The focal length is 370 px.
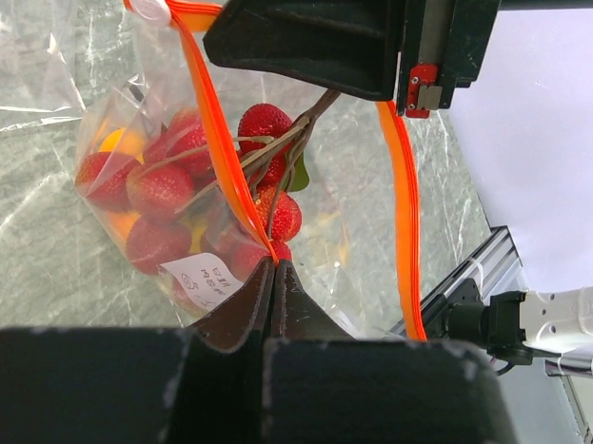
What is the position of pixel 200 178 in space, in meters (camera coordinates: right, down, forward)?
(-0.054, -0.024, 0.207)

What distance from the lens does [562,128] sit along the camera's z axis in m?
0.629

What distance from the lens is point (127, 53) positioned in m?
0.355

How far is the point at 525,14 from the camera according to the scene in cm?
60.3

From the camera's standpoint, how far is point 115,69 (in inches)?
13.64

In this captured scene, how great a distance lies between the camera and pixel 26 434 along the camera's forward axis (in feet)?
0.093

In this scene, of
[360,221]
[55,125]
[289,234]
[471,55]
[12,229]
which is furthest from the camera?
[360,221]

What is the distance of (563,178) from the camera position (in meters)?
0.656

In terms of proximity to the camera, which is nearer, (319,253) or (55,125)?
(55,125)

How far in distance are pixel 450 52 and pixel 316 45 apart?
0.052 metres

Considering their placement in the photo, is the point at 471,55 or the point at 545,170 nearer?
the point at 471,55

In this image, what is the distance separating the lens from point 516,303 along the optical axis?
0.470 metres

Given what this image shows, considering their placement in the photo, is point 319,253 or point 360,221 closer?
point 319,253

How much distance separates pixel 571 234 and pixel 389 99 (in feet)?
2.391

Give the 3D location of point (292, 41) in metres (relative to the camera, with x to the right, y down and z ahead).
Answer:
(-0.001, -0.067, 0.138)

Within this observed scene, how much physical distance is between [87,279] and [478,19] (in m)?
0.319

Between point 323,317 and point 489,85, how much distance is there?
737mm

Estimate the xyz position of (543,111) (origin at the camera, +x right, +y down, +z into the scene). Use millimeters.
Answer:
(425, -189, 637)

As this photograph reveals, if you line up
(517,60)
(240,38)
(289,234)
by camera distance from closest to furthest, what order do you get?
(240,38) < (289,234) < (517,60)

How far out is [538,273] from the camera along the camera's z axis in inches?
29.56

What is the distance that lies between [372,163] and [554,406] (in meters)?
0.658

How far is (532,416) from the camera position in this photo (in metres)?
0.697

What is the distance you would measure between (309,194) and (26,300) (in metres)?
0.302
